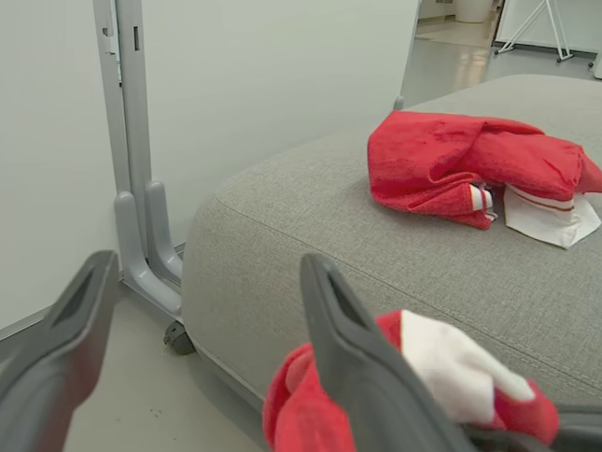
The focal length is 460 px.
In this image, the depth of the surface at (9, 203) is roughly 58.8 cm.
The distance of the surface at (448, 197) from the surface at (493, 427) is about 35.2 cm.
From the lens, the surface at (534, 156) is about 46.7 cm away.
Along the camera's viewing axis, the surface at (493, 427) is 12.9 cm out.
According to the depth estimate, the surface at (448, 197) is 46.2 cm from the camera.
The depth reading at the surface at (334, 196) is 52.9 cm.
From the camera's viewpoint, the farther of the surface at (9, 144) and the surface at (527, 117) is the surface at (527, 117).
